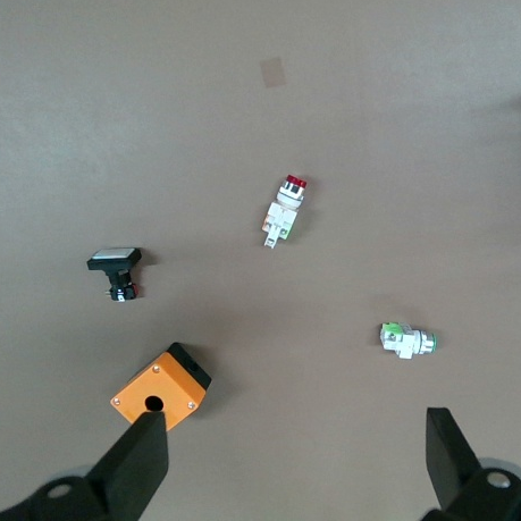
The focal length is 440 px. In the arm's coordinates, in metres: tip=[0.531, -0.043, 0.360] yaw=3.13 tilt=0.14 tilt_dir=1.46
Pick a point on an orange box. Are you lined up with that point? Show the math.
Orange box: pixel (173, 385)
Going straight down, the gripper lands at: (322, 236)
Gap right in the picture ≈ -0.172 m
Gap up in the picture ≈ -0.157 m
Picture right, in the arm's axes = (cos(yaw), sin(yaw)) = (cos(3.13), sin(3.13)) = (-1.000, 0.012)
Picture up, in the arm's axes = (-sin(yaw), cos(yaw)) = (-0.012, -1.000)
Move = gap right × picture right + gap up × picture up = -0.172 × (-1.000, 0.012) + (-0.157) × (-0.012, -1.000) = (0.174, 0.155) m
New position = tip + move = (0.531, -0.043) + (0.174, 0.155) = (0.705, 0.112) m
Distance to move = √(0.174² + 0.155²) = 0.233 m
Lined up (within 0.02 m)? 0.233 ≥ 0.02, so no
